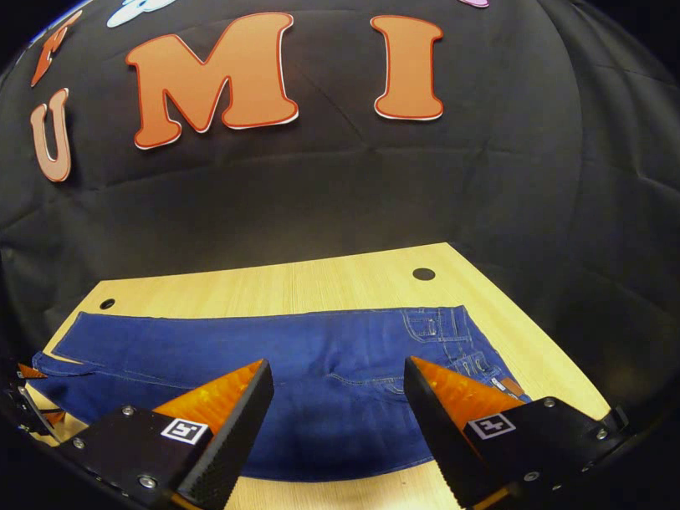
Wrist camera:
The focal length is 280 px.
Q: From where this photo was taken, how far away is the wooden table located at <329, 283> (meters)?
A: Approximately 0.545 meters.
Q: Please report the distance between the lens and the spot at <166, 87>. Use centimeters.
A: Approximately 32.3 centimeters.
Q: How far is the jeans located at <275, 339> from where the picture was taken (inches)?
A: Approximately 16.0 inches.
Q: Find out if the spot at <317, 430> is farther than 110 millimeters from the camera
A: Yes.
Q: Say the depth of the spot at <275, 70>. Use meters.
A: Approximately 0.355 meters.
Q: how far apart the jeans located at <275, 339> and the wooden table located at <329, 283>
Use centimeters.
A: Approximately 18.4 centimeters.
